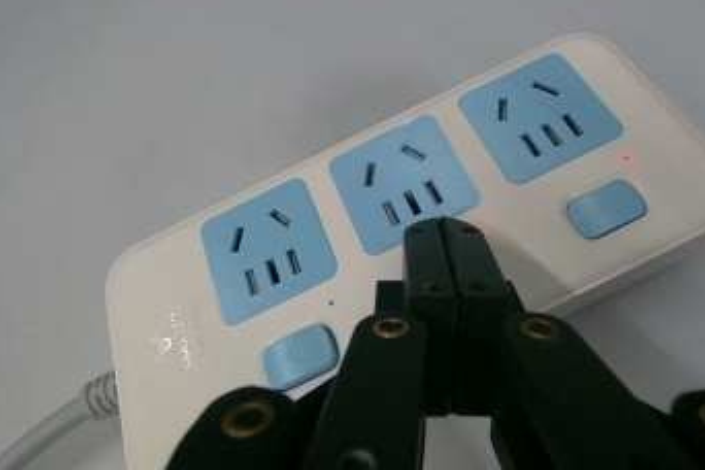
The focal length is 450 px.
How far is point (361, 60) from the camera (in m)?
0.184
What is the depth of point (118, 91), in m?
0.209
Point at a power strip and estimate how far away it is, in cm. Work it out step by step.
Position in the image: (553, 155)
Opposite edges: (118, 389), (682, 119)
Span in pixels = sqrt((682 - 118)^2 + (389 - 119)^2) = 625 px
Physical span: about 16.4 cm
Distance = focal length * physical span / span in pixels = 450 * 16.4 / 625 = 11.8 cm
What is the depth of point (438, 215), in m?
0.119
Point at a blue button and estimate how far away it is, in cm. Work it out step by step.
Position in the image: (611, 207)
Opposite edges: (573, 226), (637, 193)
Span in pixels = sqrt((637 - 573)^2 + (226 - 193)^2) = 72 px
Physical span: about 1.8 cm
Distance = focal length * physical span / span in pixels = 450 * 1.8 / 72 = 11.2 cm
